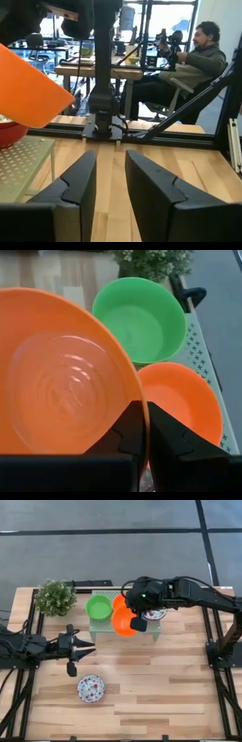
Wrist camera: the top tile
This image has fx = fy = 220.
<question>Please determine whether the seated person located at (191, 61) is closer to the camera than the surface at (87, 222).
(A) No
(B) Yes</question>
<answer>(A)</answer>
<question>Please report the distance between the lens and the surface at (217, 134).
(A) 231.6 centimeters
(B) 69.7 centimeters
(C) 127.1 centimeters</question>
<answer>(B)</answer>
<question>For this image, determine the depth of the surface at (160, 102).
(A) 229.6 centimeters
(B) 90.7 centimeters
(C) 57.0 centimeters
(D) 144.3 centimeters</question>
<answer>(A)</answer>
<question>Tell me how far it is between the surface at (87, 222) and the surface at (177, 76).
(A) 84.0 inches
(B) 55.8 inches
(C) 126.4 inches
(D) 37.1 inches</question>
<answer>(A)</answer>
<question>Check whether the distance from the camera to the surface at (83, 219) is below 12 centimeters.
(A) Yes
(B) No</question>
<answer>(A)</answer>
